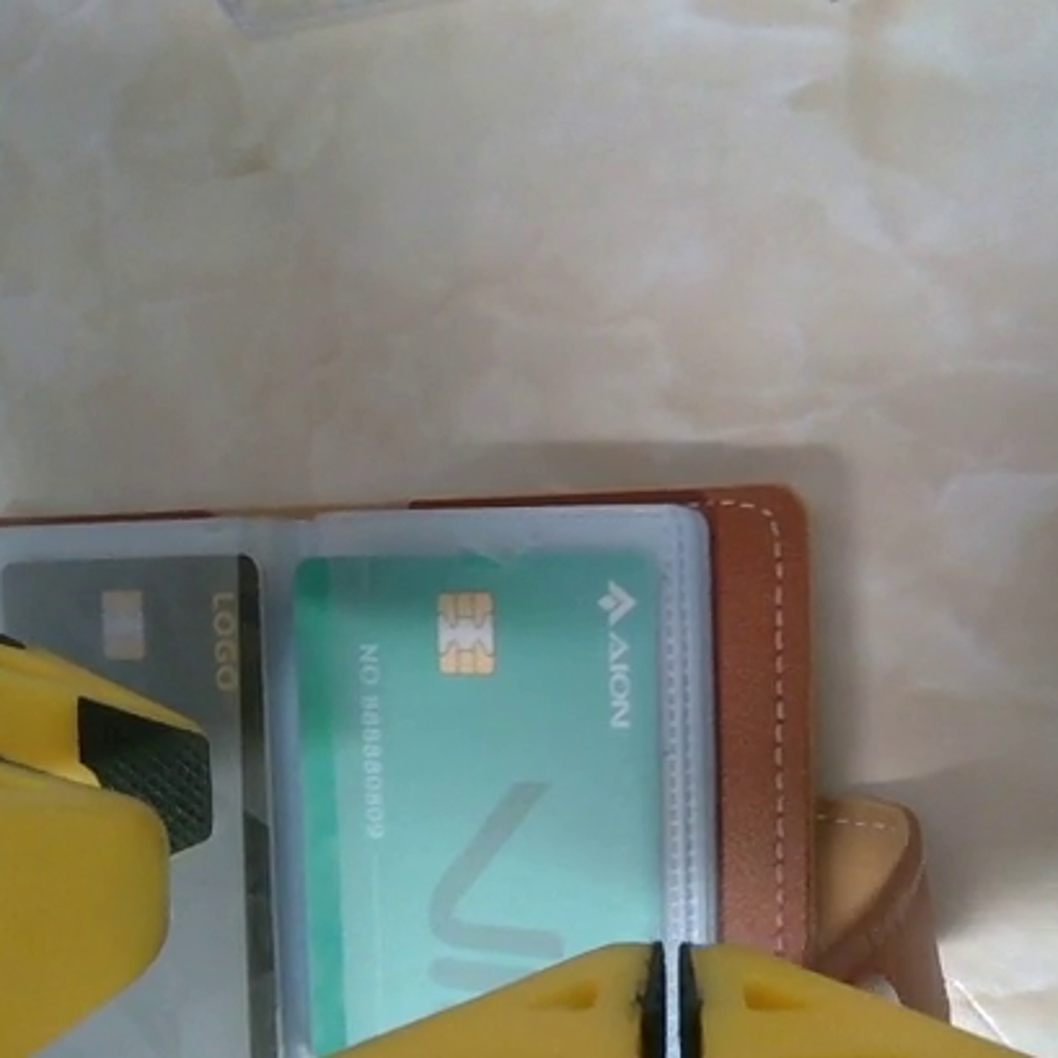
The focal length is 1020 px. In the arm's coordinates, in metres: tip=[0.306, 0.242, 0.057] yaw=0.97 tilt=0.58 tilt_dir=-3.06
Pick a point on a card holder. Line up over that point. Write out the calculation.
Card holder: at (751, 673)
Spot straight below the gripper: (783, 886)
Offset right in the picture ≈ -0.004 m
Offset up in the picture ≈ 0.027 m
Picture right, in the arm's axes = (cos(yaw), sin(yaw)) = (cos(0.97), sin(0.97)) = (0.565, 0.825)
Picture up, in the arm's axes = (-sin(yaw), cos(yaw)) = (-0.825, 0.565)
Move = offset right · picture right + offset up · picture up = -0.004 · (0.565, 0.825) + 0.027 · (-0.825, 0.565) = (-0.025, 0.012) m
Target = tip + move = (0.306, 0.242) + (-0.025, 0.012) = (0.281, 0.254) m
Length of the move = √((-0.025)² + 0.012²) = 0.028 m
Lined up before moving (within 0.02 m)? 0.028 ≥ 0.02, so no
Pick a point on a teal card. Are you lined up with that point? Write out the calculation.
Teal card: at (500, 803)
Spot straight below the gripper: (783, 886)
Offset right in the picture ≈ -0.039 m
Offset up in the picture ≈ 0.009 m
Picture right, in the arm's axes = (cos(yaw), sin(yaw)) = (cos(0.97), sin(0.97)) = (0.565, 0.825)
Picture up, in the arm's axes = (-sin(yaw), cos(yaw)) = (-0.825, 0.565)
Move = offset right · picture right + offset up · picture up = -0.039 · (0.565, 0.825) + 0.009 · (-0.825, 0.565) = (-0.029, -0.027) m
Target = tip + move = (0.306, 0.242) + (-0.029, -0.027) = (0.277, 0.215) m
Length of the move = √((-0.029)² + (-0.027)²) = 0.040 m
Lined up (within 0.02 m)? 0.040 ≥ 0.02, so no
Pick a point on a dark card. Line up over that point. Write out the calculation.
Dark card: at (138, 614)
Spot straight below the gripper: (783, 886)
Offset right in the picture ≈ -0.106 m
Offset up in the picture ≈ 0.034 m
Picture right, in the arm's axes = (cos(yaw), sin(yaw)) = (cos(0.97), sin(0.97)) = (0.565, 0.825)
Picture up, in the arm's axes = (-sin(yaw), cos(yaw)) = (-0.825, 0.565)
Move = offset right · picture right + offset up · picture up = -0.106 · (0.565, 0.825) + 0.034 · (-0.825, 0.565) = (-0.088, -0.068) m
Target = tip + move = (0.306, 0.242) + (-0.088, -0.068) = (0.218, 0.174) m
Length of the move = √((-0.088)² + (-0.068)²) = 0.111 m
Lined up before moving (within 0.02 m)? 0.111 ≥ 0.02, so no
